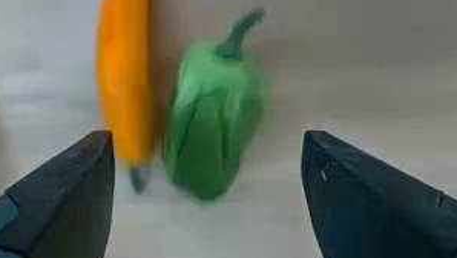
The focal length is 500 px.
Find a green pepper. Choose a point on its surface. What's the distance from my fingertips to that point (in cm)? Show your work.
Where the fingertips would meet: at (214, 158), depth ~ 11.0 cm
Green pepper: at (212, 115), depth ~ 11.8 cm
Forward = object depth - fingertip depth = 11.8 - 11.0 = 0.8 cm
Right of the fingertips ~ 0.0 cm
Down from the fingertips ~ -0.8 cm
Total distance = sqrt(forward**2 + right**2 + down**2) = sqrt(0.8**2 + 0.0**2 + (-0.8)**2) = 1.1 cm
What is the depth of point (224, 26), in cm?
12.6
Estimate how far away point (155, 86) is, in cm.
13.6
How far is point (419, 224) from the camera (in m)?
0.065
